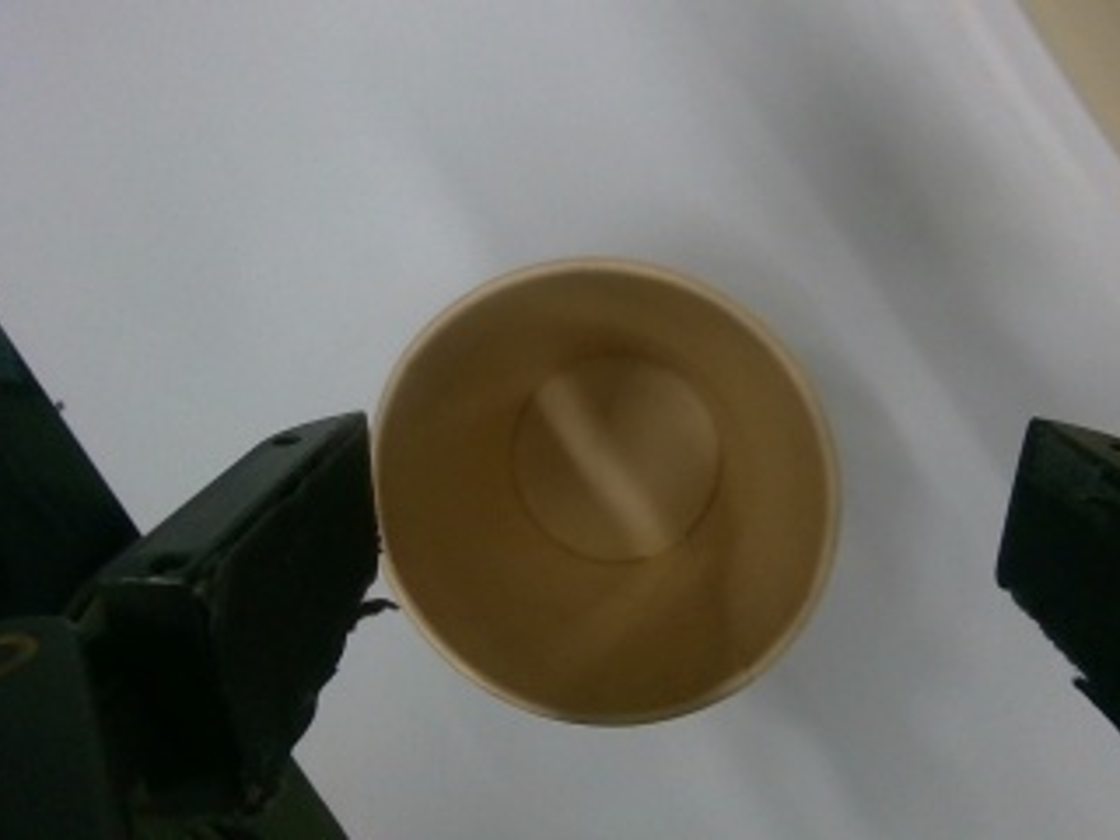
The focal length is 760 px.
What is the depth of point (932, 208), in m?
0.194
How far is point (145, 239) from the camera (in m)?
0.202
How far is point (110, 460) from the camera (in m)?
0.203
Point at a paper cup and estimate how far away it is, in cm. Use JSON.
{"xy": [607, 484], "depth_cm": 19.6}
